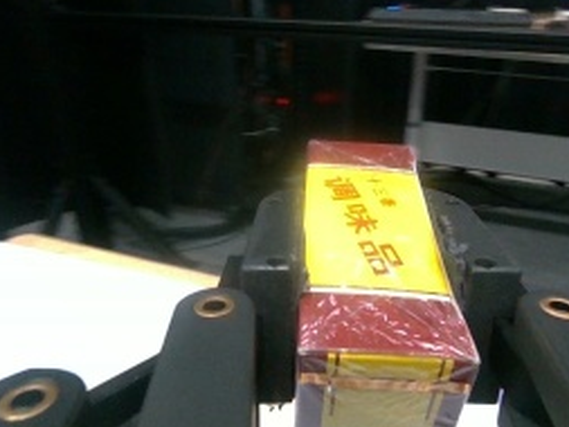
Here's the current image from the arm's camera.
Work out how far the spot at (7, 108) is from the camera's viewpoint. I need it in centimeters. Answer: 139.4 centimeters, roughly.
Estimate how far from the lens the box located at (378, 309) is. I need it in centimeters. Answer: The box located at (378, 309) sits about 7.0 centimeters away.
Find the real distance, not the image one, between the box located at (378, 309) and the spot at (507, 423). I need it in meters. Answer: Around 0.027 meters, point to point.
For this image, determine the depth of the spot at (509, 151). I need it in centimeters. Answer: Depth: 161.0 centimeters.
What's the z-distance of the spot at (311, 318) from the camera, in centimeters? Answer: The depth is 6.9 centimeters.
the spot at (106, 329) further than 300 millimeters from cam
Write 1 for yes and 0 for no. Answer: 1
